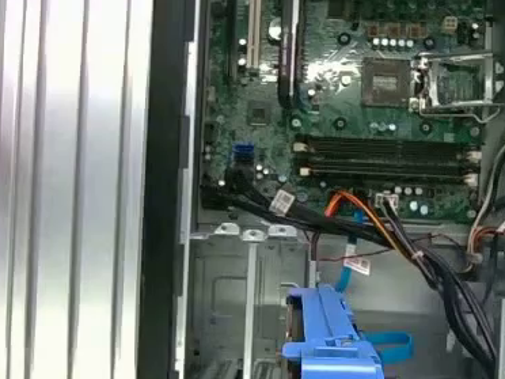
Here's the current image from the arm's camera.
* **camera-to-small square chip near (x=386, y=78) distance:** 47.0 cm
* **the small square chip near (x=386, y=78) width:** 4.2 cm
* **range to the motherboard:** 47.2 cm
